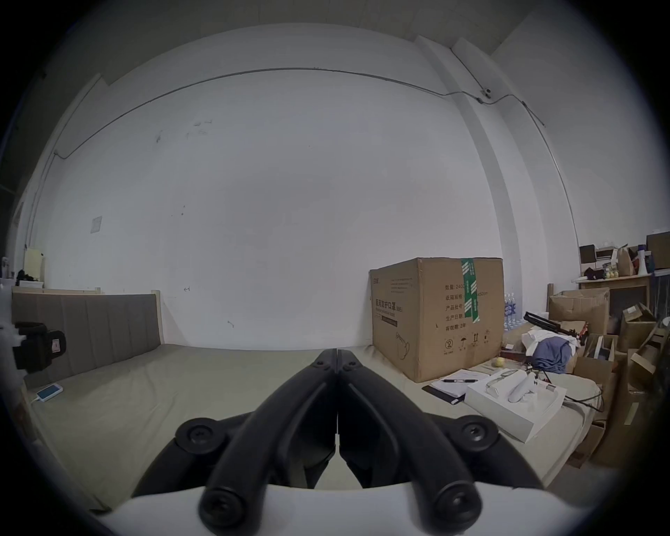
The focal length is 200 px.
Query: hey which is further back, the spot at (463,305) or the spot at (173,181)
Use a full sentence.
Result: Of the two, the spot at (463,305) and the spot at (173,181), the farther is the spot at (173,181).
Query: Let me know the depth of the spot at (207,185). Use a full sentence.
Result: The camera is separated from the spot at (207,185) by 119.3 cm.
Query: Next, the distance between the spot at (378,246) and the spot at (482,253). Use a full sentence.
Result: The segment joining the spot at (378,246) and the spot at (482,253) has a length of 108.3 cm.
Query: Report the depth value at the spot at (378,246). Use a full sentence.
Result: The camera is separated from the spot at (378,246) by 134.4 cm.
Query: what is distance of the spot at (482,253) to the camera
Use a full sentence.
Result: The image puts the spot at (482,253) at a depth of 151.9 cm.
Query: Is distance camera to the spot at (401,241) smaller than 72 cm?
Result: no
